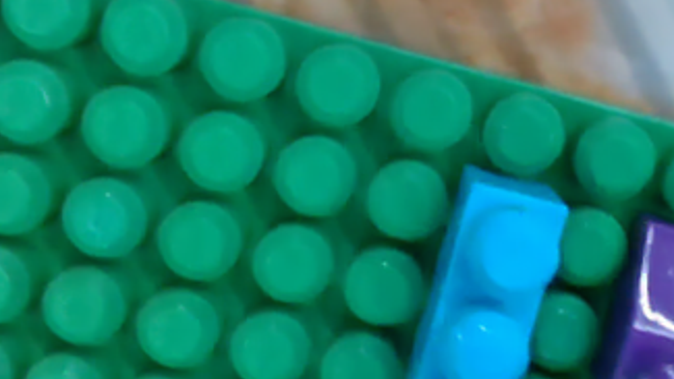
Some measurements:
the spot at x=59, y=344 camera distance: 0.341 m
3D dist the spot at x=332, y=67 to the spot at x=318, y=63: 0.005 m
the spot at x=281, y=77 range from camera: 0.310 m
the spot at x=614, y=317 z-depth: 0.309 m
depth reading for the spot at x=318, y=63: 0.305 m
viewer distance to the spot at x=299, y=203: 0.316 m
Distance (the spot at x=23, y=274, the spot at x=299, y=203): 0.096 m
camera-to-spot at x=332, y=67 distance: 0.304 m
